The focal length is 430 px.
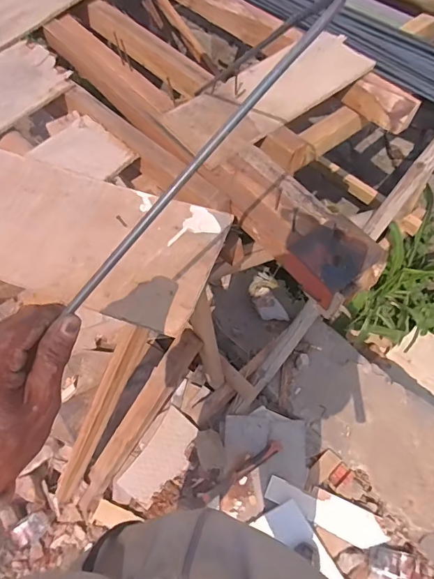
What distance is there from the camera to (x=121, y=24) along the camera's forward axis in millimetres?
924

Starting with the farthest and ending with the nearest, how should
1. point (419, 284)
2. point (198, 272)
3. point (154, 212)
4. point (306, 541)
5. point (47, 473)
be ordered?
point (419, 284), point (47, 473), point (306, 541), point (198, 272), point (154, 212)

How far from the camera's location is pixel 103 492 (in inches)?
52.95

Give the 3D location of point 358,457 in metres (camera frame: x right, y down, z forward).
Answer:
(0.453, 0.538, 1.364)

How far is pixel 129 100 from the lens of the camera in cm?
77.2

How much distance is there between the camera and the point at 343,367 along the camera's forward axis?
1.517 metres

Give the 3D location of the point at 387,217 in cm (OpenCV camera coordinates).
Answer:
(51.7, -21.9, 128.8)

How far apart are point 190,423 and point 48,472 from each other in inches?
19.24

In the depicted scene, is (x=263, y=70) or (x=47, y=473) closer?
(x=263, y=70)

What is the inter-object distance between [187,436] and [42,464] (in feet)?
1.560

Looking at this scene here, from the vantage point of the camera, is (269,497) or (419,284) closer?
(269,497)

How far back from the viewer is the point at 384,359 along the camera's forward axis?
6.120ft

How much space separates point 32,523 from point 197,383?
0.651 meters

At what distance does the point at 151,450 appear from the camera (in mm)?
1395

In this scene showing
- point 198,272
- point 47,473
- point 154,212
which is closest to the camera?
point 154,212

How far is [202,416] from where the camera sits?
1418 mm

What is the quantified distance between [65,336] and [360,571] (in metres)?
1.321

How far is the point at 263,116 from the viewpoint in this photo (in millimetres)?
699

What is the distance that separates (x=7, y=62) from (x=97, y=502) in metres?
1.224

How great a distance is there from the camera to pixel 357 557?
1.247m

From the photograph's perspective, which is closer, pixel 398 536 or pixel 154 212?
pixel 154 212

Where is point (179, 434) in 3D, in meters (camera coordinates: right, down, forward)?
(-0.124, 0.481, 1.407)

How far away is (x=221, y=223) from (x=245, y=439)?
98.6 cm
